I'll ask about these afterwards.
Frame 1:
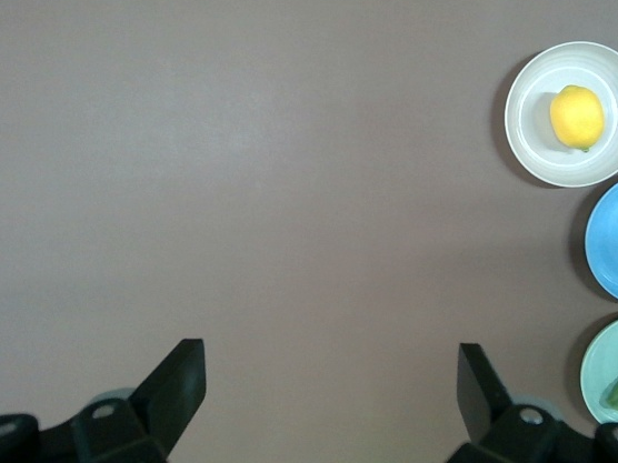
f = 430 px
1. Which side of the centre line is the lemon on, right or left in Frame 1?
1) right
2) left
1
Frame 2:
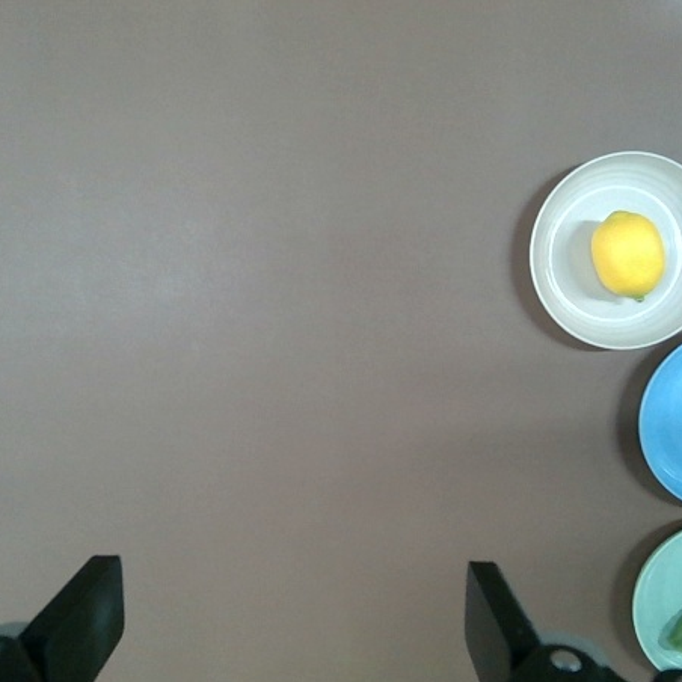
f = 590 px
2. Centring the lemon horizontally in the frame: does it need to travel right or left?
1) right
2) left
2
